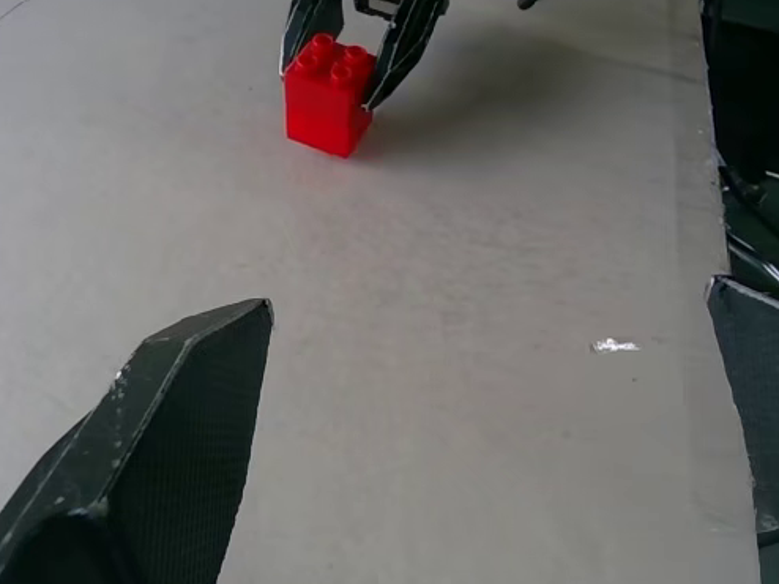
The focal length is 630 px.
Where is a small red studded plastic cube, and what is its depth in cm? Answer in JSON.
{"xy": [327, 78], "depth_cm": 26.3}
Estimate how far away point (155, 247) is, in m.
0.246
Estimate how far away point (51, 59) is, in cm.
31.8
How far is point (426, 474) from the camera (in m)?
0.198
